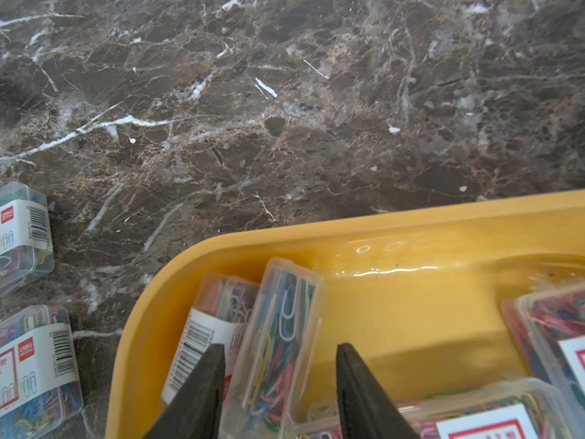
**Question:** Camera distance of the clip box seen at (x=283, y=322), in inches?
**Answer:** 4.2 inches

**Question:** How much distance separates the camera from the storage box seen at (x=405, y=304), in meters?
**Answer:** 0.144 meters

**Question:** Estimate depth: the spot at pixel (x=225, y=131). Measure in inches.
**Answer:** 7.5 inches

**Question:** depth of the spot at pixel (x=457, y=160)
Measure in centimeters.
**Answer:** 16.7 centimeters

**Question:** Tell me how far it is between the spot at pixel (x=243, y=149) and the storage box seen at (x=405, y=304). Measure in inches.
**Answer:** 5.7 inches

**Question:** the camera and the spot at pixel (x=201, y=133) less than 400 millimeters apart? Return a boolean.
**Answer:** true

